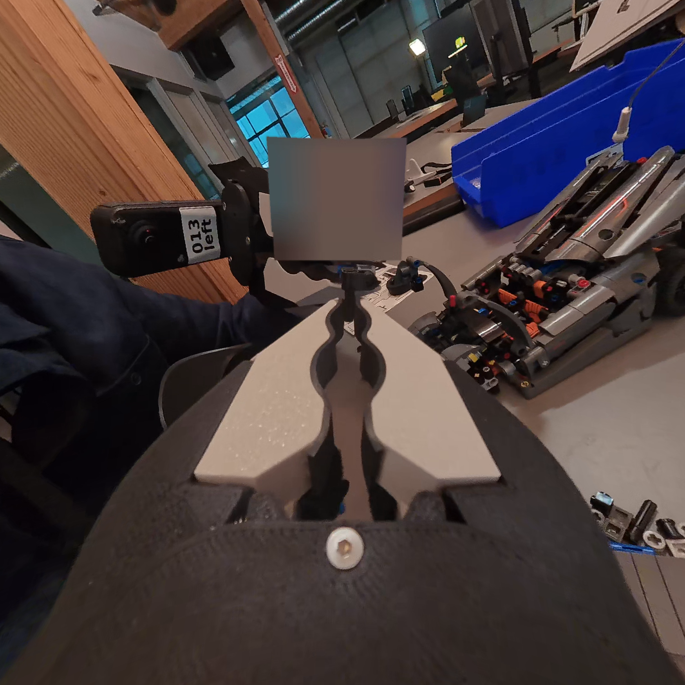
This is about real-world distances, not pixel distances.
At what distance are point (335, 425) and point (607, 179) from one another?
0.304 m

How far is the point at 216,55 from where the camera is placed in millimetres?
4806

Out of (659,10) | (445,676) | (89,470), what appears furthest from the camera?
(89,470)

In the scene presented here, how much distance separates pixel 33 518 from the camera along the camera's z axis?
229mm

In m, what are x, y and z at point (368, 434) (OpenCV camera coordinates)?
(0.006, 0.021, 0.073)

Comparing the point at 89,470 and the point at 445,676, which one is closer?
the point at 445,676

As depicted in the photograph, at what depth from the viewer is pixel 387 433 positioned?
0.241 feet

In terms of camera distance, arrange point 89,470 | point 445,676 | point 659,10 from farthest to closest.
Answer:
point 89,470
point 659,10
point 445,676

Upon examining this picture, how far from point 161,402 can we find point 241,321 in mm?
145

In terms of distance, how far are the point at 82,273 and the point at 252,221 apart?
0.241 meters

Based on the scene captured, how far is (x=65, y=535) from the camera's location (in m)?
0.234

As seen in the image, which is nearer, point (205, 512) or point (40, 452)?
point (205, 512)

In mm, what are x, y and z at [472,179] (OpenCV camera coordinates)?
(245, -307, 576)

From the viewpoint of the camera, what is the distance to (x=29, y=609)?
20.6 centimetres

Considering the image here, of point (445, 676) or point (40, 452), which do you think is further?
point (40, 452)

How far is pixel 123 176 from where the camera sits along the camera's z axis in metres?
0.549

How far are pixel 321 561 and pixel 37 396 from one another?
31.8cm

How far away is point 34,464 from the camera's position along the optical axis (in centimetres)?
23.9

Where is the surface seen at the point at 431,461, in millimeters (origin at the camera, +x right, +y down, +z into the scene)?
(19, 25, 67)

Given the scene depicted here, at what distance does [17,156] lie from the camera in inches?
21.17

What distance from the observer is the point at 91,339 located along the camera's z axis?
0.305 m

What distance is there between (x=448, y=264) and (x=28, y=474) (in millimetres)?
477

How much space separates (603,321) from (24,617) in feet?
1.366
